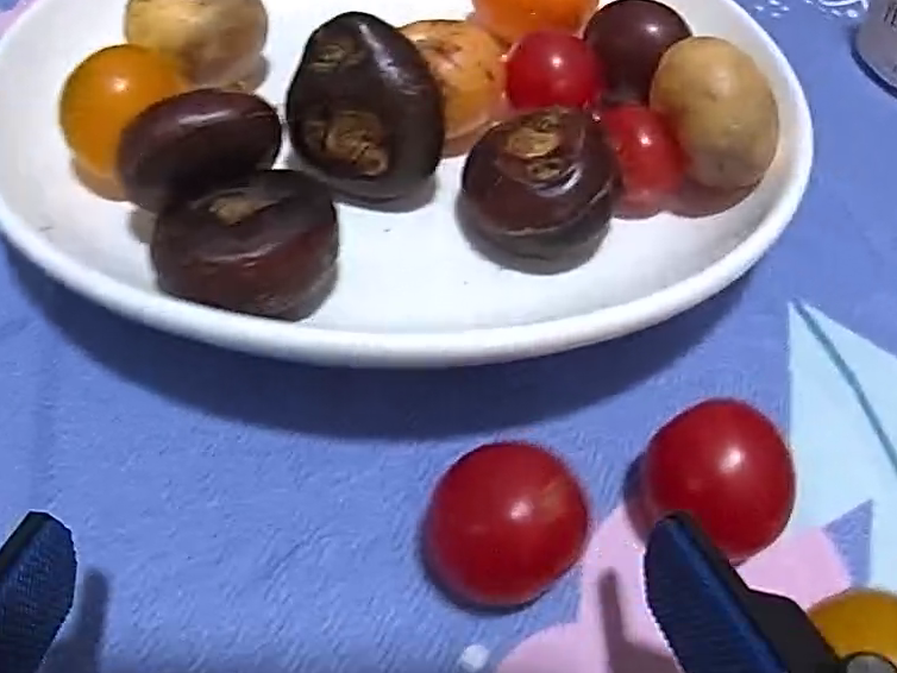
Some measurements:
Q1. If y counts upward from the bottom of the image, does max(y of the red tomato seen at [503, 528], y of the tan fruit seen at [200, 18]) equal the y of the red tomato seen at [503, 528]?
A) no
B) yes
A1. A

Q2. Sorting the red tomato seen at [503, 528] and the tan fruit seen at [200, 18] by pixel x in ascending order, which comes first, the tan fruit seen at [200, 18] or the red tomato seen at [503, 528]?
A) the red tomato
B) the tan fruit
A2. B

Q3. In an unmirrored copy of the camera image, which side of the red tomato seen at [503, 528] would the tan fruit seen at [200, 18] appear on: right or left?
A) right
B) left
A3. B

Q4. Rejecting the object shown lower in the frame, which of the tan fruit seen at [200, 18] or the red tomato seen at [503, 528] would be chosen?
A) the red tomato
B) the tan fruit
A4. B

